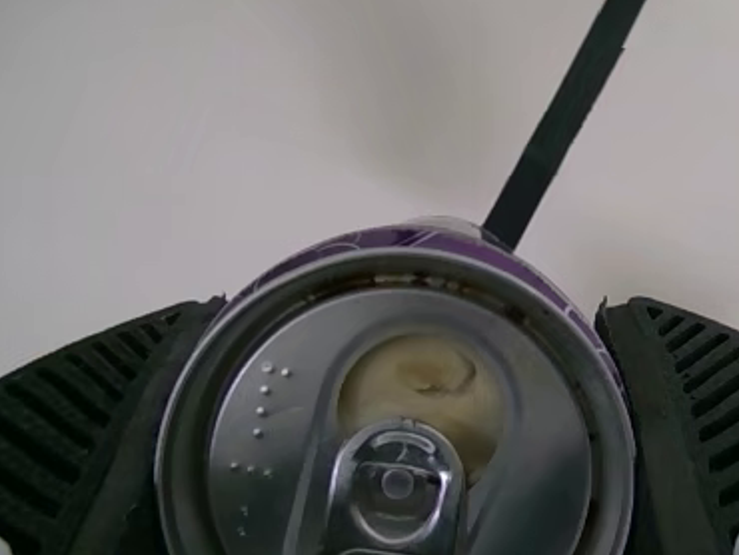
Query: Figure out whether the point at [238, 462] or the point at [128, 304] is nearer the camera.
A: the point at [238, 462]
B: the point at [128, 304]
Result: A
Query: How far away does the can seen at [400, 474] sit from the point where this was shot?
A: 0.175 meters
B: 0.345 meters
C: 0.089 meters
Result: C
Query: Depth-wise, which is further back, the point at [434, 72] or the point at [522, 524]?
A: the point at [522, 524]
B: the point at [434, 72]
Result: B
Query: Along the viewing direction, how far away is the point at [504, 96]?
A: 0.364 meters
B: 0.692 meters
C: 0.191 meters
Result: A
